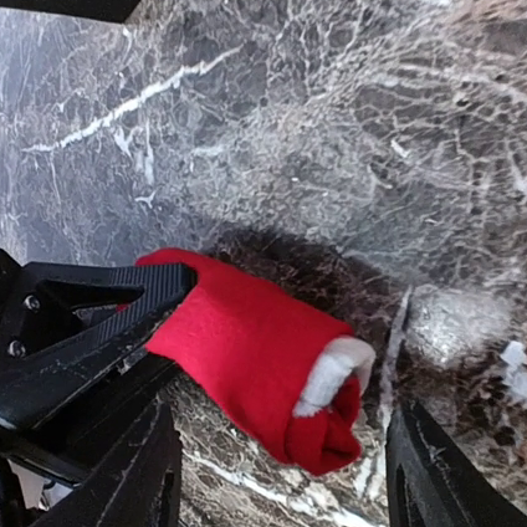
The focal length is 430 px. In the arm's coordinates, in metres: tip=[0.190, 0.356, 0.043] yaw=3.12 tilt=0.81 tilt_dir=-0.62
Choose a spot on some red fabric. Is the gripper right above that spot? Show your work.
Red fabric: pixel (242, 338)
Spot straight below the gripper: (292, 450)
Error right in the image ≈ -0.018 m
Error up in the image ≈ 0.026 m
Image right, in the arm's axes = (cos(yaw), sin(yaw)) = (cos(3.12), sin(3.12)) = (-1.000, 0.022)
Image up, in the arm's axes = (-sin(yaw), cos(yaw)) = (-0.022, -1.000)
Move = error right × image right + error up × image up = -0.018 × (-1.000, 0.022) + 0.026 × (-0.022, -1.000) = (0.017, -0.026) m
Target = tip + move = (0.190, 0.356) + (0.017, -0.026) = (0.207, 0.330) m
Distance to move = √(0.017² + (-0.026)²) = 0.031 m
Lined up (within 0.02 m)? 0.031 ≥ 0.02, so no
